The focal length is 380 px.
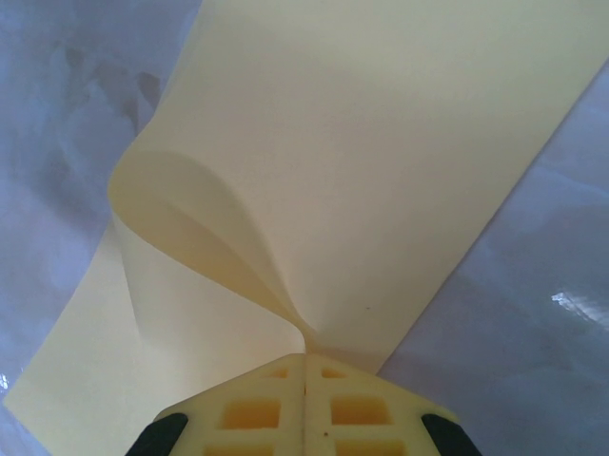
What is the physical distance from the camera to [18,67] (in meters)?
0.137

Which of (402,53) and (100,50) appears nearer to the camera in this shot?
(402,53)

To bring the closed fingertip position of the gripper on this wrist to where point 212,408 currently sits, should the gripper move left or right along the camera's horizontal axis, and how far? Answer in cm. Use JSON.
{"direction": "left", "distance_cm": 1.7}

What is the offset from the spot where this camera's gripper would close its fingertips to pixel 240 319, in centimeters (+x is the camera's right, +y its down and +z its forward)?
(-1.9, -1.0, 1.3)

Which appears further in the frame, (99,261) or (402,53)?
(99,261)

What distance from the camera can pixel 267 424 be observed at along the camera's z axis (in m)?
0.071

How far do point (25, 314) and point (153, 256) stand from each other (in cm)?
7.0

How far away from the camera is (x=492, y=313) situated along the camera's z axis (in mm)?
82

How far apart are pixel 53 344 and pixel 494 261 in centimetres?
15.1

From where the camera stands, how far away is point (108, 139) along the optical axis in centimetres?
12.2

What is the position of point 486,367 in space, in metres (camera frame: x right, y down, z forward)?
(0.041, 0.030, 0.083)

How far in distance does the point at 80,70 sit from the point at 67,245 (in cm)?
6.1

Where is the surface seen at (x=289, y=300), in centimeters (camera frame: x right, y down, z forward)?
(-0.4, 1.8, 10.0)

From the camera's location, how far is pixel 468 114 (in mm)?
82

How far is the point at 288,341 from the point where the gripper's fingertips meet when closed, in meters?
0.011

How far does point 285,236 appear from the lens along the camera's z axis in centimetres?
10.0

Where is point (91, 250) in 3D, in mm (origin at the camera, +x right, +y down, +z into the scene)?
(-73, 6, 128)

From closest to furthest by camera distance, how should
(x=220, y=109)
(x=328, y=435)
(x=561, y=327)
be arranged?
(x=328, y=435), (x=561, y=327), (x=220, y=109)

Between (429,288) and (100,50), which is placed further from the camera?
(100,50)

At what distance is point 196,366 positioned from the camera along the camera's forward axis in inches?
4.45

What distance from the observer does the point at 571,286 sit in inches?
3.01

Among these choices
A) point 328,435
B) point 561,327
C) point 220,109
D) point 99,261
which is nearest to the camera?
point 328,435

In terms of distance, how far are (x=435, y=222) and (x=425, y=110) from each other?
0.026 meters

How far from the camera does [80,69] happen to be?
12.5cm

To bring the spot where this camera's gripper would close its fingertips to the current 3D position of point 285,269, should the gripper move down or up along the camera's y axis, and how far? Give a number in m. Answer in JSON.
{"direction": "up", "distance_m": 0.025}

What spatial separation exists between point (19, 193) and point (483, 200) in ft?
0.523

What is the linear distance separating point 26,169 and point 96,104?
0.140 ft
